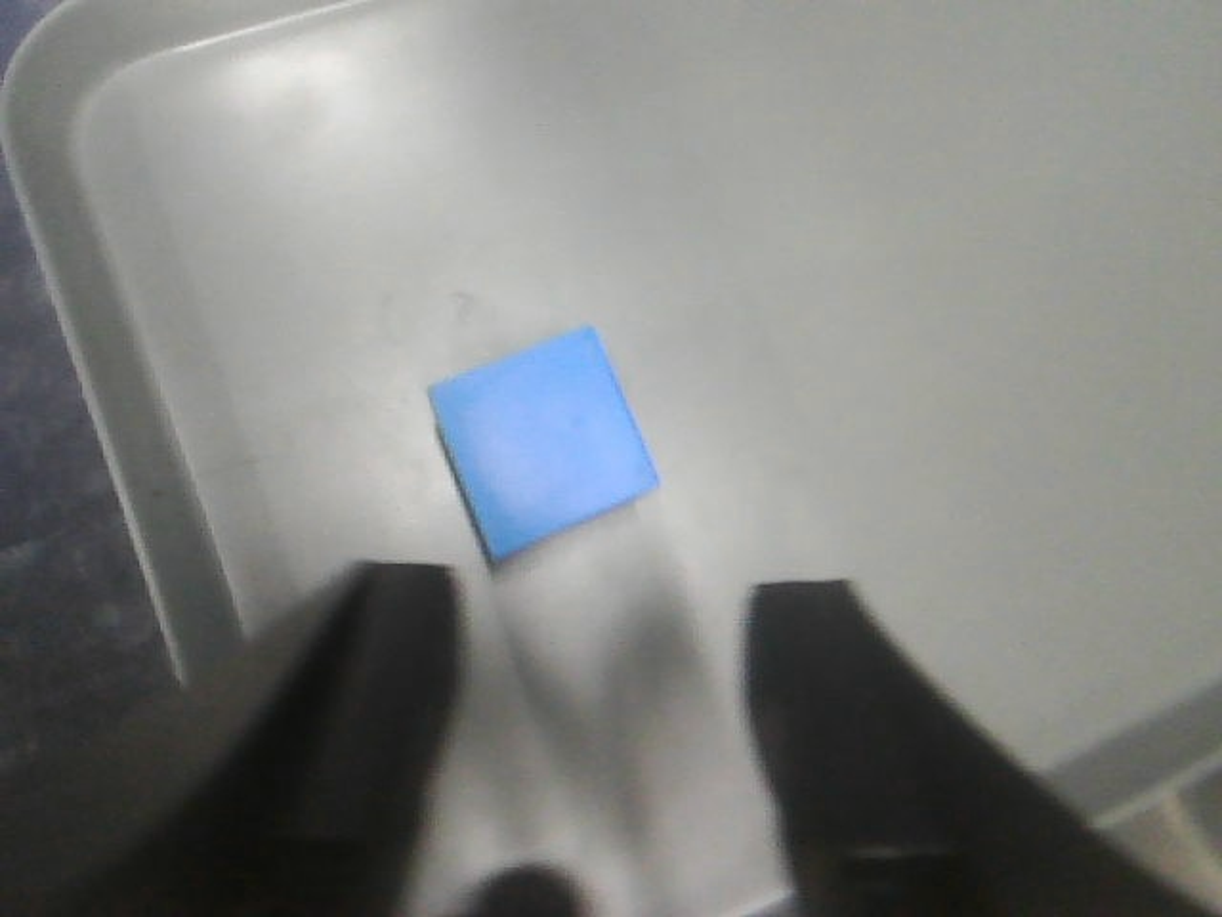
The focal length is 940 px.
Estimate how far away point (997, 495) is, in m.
0.230
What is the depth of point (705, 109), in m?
0.241
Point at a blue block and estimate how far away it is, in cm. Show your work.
Location: (545, 447)
Opposite edges: (456, 476), (628, 406)
Apparent span = √((628 - 456)² + (476 - 406)²) = 186 px
True span ≈ 3.6 cm
Depth = focal length · true span / apparent span = 940 · 3.6 / 186 = 18.2 cm
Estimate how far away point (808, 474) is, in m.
0.225
